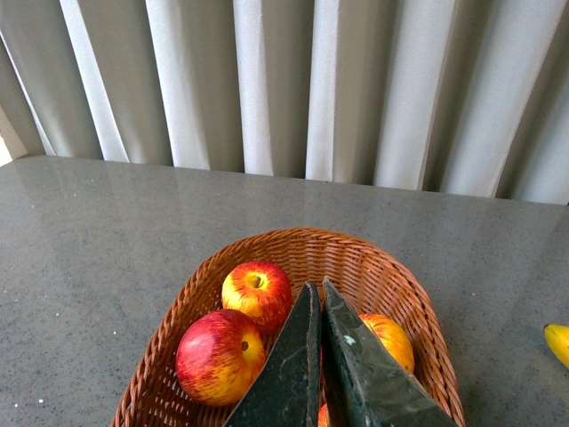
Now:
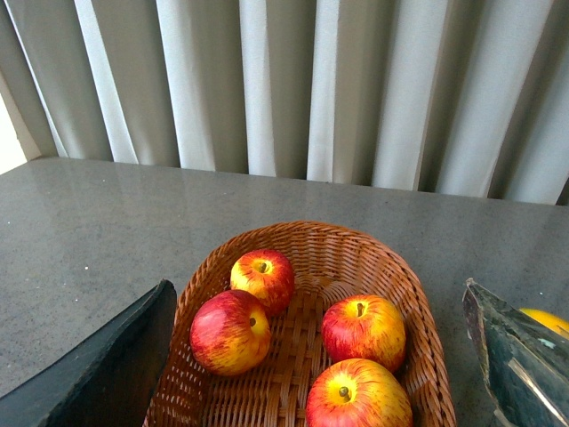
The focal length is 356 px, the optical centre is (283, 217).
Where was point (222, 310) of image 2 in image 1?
[211, 334]
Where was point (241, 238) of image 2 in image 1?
[234, 247]
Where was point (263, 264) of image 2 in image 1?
[257, 278]
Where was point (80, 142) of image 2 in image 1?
[68, 140]
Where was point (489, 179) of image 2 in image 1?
[497, 178]
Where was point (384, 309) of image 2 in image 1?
[391, 333]
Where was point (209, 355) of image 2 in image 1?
[196, 385]
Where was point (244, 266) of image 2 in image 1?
[236, 280]
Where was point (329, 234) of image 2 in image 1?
[329, 242]
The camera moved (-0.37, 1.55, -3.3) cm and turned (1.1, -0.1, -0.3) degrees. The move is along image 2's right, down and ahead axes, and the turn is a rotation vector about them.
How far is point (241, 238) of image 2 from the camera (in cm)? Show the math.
In image 1: (234, 247)
Lens distortion: small
Without the rotation = (234, 247) rotated by (-1.1, 0.1, 0.3) degrees = (234, 254)
Disparity in y = 254 - 238 = 16 px
Pixels from centre = 254 - 217 = 37 px
Depth = (focal length * move down - pixels from centre * move ahead) / disparity = (356 * 1.55 - 37 * (-3.3)) / 16 = (551.8 - (-122.1)) / 16 = 673.9 / 16 = 42.1 cm
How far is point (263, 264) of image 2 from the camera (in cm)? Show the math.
In image 1: (257, 278)
Lens distortion: small
Without the rotation = (257, 278) rotated by (-1.1, 0.1, 0.3) degrees = (257, 285)
Disparity in y = 285 - 264 = 21 px
Pixels from centre = 285 - 217 = 68 px
Depth = (focal length * move down - pixels from centre * move ahead) / disparity = (356 * 1.55 - 68 * (-3.3)) / 21 = (551.8 - (-224.4)) / 21 = 776.2 / 21 = 37.0 cm
